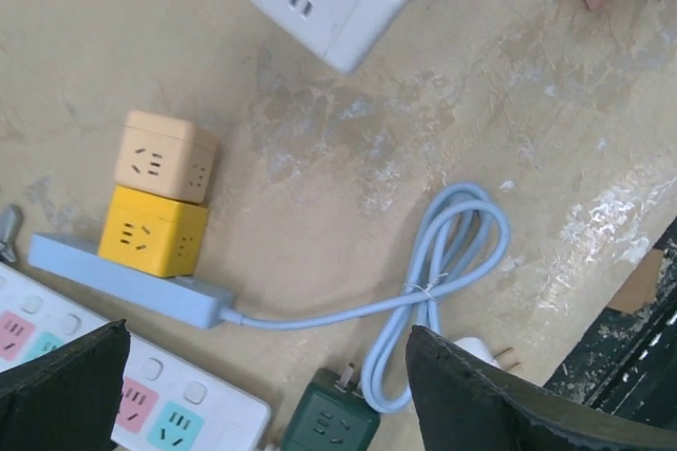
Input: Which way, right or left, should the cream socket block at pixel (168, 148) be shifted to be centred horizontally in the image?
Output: Right.
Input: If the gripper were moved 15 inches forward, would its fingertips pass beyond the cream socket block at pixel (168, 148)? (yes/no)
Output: Yes.
